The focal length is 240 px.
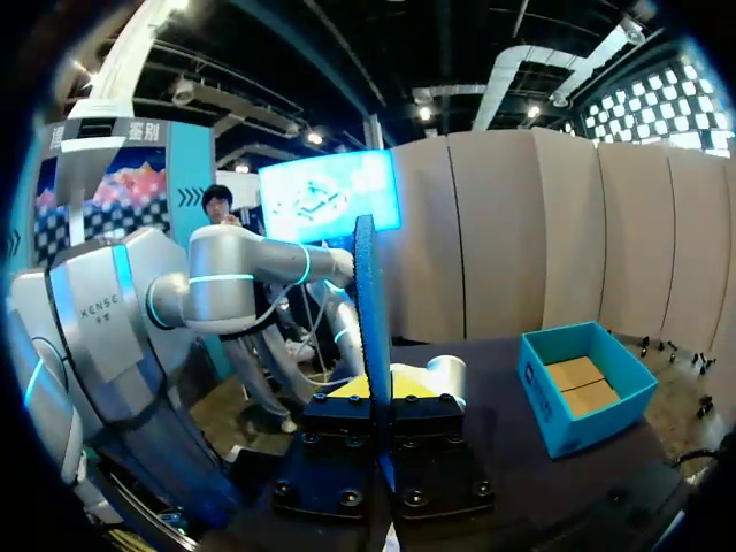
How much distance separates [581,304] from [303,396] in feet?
7.71

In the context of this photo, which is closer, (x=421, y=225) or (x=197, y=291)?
(x=197, y=291)

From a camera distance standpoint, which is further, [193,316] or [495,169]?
[495,169]

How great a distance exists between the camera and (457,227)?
5.763 feet

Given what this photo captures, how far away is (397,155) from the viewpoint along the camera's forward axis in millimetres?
1789

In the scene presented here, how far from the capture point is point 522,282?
165.2cm

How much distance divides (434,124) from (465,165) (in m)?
4.95

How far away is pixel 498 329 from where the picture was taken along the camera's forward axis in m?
1.84

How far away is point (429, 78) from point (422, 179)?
3.79 m

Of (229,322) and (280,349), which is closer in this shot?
(229,322)

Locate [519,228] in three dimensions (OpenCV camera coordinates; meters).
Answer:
(0.993, -0.404, 1.556)

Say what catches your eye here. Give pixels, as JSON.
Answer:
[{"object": "insole", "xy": [365, 288]}]

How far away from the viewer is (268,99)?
3376 mm

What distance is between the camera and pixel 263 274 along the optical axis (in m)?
0.41

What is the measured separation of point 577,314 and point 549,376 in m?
1.78

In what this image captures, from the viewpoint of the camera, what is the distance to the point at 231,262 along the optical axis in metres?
0.33

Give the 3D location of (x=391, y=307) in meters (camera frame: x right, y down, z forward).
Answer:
(0.068, 0.225, 2.226)

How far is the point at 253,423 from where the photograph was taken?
56.90 inches
